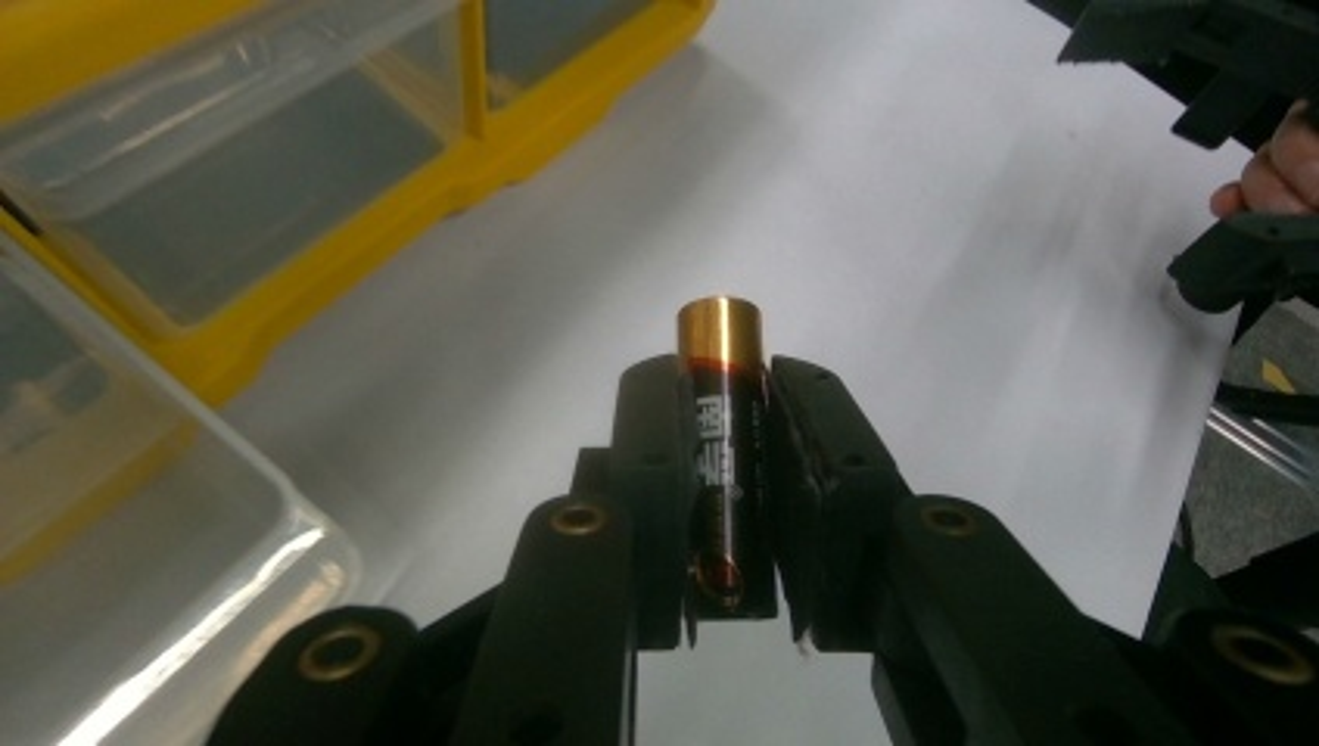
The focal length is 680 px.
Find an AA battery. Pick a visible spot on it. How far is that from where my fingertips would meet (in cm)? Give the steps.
Where the fingertips would meet: at (717, 418), depth ≈ 11.4 cm
AA battery: at (720, 359), depth ≈ 9.4 cm
Forward = object depth - fingertip depth = 9.4 - 11.4 = -2.0 cm
Right of the fingertips ≈ -0.1 cm
Down from the fingertips ≈ -0.9 cm
Straight-line distance = √(forward² + right² + down²) = √((-2.0)² + (-0.1)² + (-0.9)²) = 2.2 cm
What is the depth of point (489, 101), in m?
0.236
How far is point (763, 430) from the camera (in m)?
0.093
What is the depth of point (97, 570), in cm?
18.1
